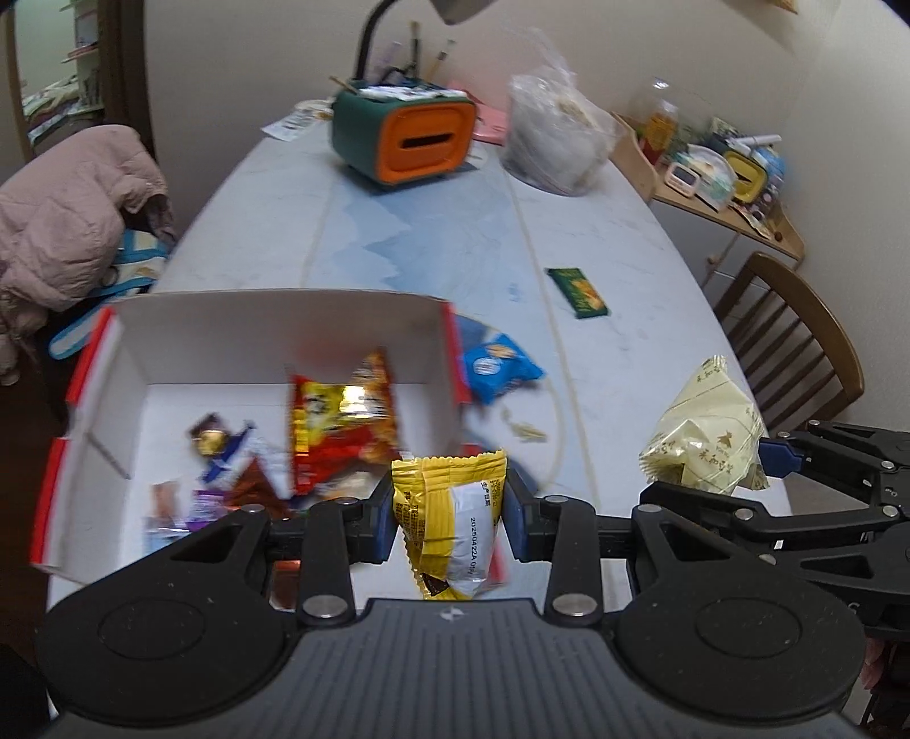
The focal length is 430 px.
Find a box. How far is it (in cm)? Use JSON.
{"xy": [165, 360], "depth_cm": 31.2}
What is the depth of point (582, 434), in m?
0.399
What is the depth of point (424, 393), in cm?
38.7
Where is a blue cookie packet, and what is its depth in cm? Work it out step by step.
Location: (497, 365)
Opposite edges: (487, 342), (511, 389)
Size in the image = √((511 − 487)² + (389 − 342)²) = 53 px
Real size ≈ 5.1 cm
Depth = focal length × real size / size in the image = 430 × 5.1 / 53 = 41.4 cm
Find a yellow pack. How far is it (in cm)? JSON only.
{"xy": [447, 501], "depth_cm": 11.9}
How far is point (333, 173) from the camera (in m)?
0.603
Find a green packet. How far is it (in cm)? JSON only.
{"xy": [570, 281], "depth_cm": 52.3}
